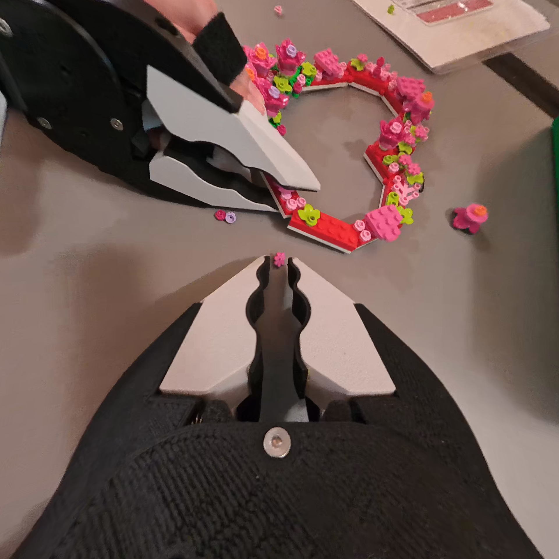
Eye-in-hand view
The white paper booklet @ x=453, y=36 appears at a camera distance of 260 millimeters.
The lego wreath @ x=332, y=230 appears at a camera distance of 156 millimeters.
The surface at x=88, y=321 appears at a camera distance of 141 millimeters.
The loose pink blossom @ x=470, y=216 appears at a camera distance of 175 millimeters.
